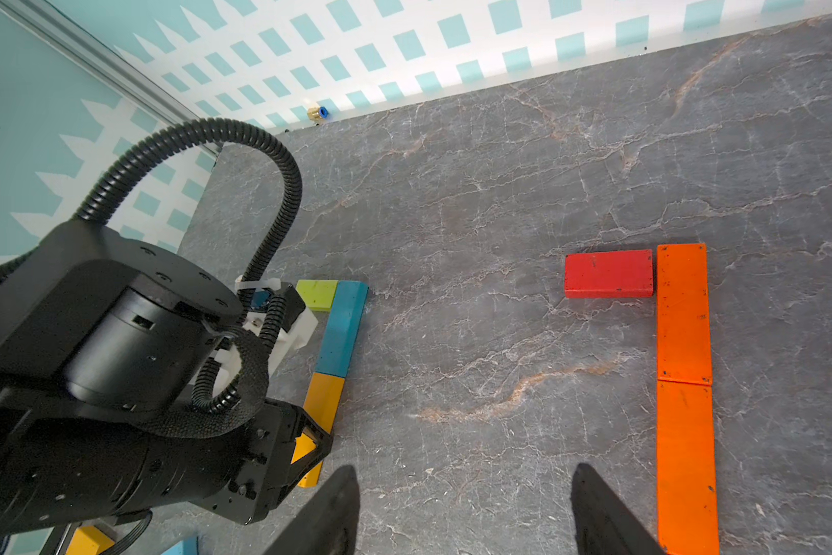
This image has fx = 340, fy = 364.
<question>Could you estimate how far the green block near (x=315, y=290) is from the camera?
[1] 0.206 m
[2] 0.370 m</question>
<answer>2</answer>
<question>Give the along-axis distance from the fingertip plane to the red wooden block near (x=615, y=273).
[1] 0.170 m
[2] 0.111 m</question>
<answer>1</answer>
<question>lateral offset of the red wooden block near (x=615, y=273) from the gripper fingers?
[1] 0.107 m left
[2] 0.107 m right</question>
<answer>2</answer>
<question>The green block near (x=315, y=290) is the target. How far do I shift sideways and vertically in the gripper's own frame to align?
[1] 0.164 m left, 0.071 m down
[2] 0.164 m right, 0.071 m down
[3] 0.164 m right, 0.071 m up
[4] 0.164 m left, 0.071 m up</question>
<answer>1</answer>
